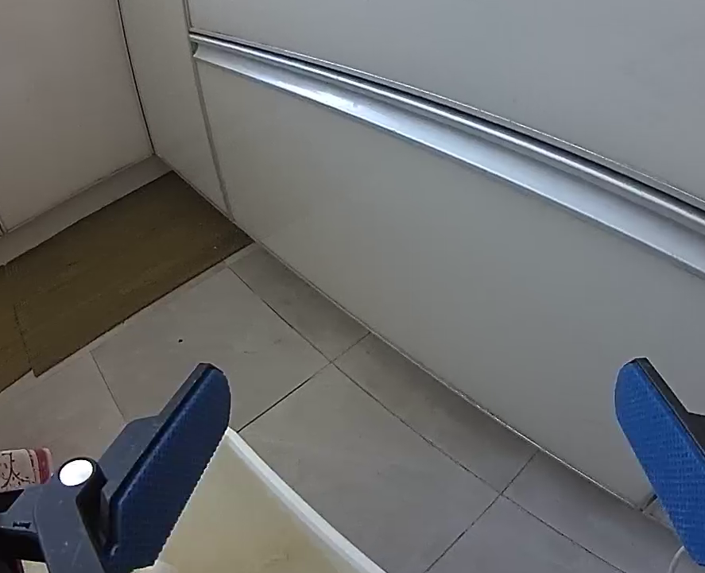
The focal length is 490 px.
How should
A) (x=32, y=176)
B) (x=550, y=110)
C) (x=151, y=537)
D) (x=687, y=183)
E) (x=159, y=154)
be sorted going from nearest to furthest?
1. (x=151, y=537)
2. (x=687, y=183)
3. (x=550, y=110)
4. (x=32, y=176)
5. (x=159, y=154)

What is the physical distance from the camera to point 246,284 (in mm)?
823

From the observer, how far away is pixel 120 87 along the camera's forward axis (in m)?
0.896

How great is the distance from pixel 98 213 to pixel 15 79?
37.5cm

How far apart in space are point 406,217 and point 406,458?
0.308m

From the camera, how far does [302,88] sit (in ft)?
1.464

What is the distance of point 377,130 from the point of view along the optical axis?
0.394 metres

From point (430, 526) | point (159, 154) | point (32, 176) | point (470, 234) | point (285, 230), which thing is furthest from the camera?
point (159, 154)

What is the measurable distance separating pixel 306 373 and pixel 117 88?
71.6 cm

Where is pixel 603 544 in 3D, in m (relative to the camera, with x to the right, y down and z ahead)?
(0.267, 0.301, 0.444)

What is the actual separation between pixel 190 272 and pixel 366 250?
464 millimetres

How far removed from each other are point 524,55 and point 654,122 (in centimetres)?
8.8

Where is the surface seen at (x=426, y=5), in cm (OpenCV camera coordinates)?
(4.5, -18.6, 28.6)

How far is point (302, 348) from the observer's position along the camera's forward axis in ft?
2.351

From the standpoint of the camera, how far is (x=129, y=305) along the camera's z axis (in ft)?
2.651

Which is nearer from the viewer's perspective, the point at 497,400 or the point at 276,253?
the point at 497,400

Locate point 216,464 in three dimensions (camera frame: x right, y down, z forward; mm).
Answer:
(-106, 137, 350)

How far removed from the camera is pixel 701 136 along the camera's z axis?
0.634 feet

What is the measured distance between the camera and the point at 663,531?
17.01 inches

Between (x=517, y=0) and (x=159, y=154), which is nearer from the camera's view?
(x=517, y=0)

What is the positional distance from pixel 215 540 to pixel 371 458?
231 mm

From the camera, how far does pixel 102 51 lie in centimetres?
82.5

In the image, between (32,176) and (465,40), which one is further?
(32,176)
